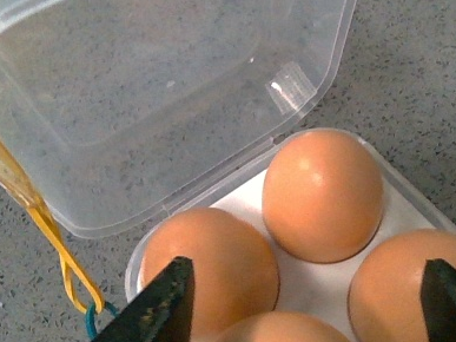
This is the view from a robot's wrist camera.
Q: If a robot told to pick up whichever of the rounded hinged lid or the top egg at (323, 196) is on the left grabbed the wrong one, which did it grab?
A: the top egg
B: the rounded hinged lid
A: A
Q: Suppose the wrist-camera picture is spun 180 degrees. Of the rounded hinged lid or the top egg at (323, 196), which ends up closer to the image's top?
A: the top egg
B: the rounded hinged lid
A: A
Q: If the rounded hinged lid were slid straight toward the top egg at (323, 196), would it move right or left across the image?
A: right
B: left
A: A
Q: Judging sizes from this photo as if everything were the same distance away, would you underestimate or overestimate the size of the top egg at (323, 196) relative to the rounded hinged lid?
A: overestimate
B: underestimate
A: A
